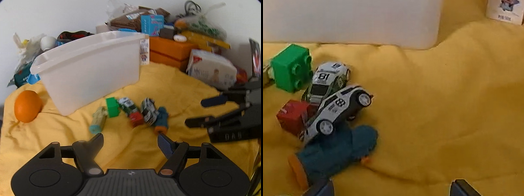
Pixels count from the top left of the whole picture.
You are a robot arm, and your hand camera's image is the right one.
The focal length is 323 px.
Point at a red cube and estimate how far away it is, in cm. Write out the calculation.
Pixel: (293, 116)
Edge pixels: (284, 130), (303, 100)
Size in the image = sqrt((303 - 284)**2 + (130 - 100)**2) = 36 px
True size ~ 2.6 cm
Depth = focal length * true size / size in the image = 323 * 2.6 / 36 = 23.3 cm
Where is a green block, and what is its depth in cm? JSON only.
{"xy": [292, 67], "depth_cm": 25.6}
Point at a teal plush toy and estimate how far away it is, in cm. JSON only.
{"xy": [336, 151], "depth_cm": 20.1}
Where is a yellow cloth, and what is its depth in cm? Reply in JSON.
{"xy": [483, 101], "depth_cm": 25.1}
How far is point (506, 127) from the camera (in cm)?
23.0
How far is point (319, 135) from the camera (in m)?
0.20
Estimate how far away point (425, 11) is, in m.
0.29
